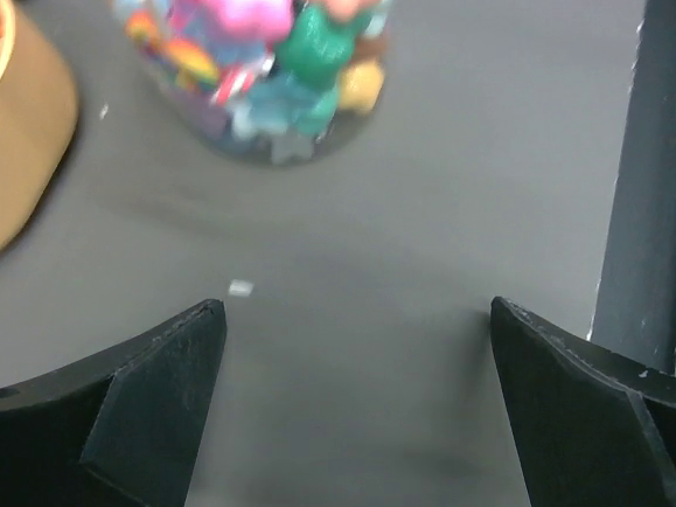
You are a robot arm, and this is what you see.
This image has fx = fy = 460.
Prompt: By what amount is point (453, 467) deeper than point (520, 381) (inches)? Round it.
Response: 1 inch.

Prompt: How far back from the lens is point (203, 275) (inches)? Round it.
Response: 6 inches.

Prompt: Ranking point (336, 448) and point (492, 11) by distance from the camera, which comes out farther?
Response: Point (492, 11).

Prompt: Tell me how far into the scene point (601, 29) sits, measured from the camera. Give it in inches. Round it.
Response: 7 inches.

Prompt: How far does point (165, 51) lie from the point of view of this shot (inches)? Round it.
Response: 5 inches.

